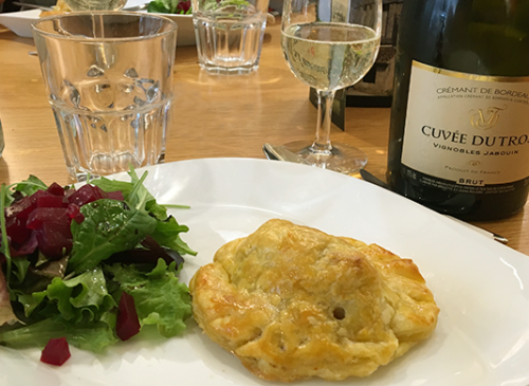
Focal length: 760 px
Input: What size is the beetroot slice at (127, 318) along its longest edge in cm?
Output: 2.0 cm
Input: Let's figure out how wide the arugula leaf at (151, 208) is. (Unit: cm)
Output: 3.1 cm
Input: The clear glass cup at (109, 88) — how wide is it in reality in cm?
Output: 7.5 cm
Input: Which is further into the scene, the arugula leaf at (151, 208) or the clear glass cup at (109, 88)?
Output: the clear glass cup
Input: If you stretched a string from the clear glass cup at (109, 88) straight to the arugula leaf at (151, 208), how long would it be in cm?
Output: 11.4 cm
